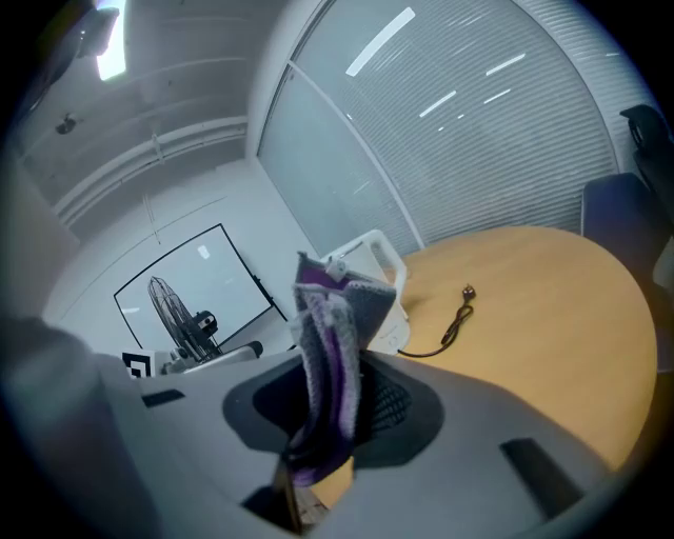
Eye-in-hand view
> What is the range offset of the surface at (270, 162) behind the surface at (280, 139)?
25 cm
> How far into the scene is the surface at (239, 299), counting from the camera?
121 cm
> Depth reading at the surface at (312, 211)?
135 cm
> Can you tell me which is farther away, the surface at (280, 260) or the surface at (373, 245)?
The surface at (280, 260)
> Tell me the distance from the viewpoint to the surface at (357, 162).
84 cm
> Distance between the surface at (373, 245) and the surface at (280, 260) please
137 cm
